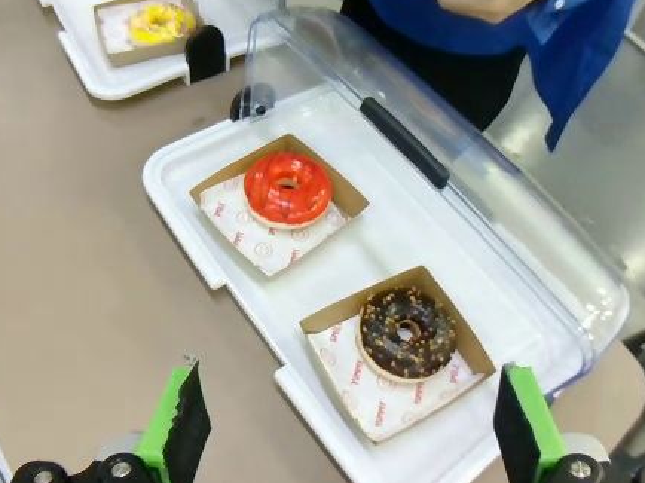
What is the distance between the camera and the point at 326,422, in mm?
It's about 441 millimeters away.
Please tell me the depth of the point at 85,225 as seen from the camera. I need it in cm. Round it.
Looks like 54 centimeters.
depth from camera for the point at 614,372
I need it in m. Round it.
0.53 meters, roughly.
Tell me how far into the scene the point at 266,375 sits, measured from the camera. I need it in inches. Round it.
It's 19 inches away.
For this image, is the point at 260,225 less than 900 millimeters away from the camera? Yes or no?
Yes.
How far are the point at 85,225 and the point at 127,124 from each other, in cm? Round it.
That's roughly 15 centimeters.
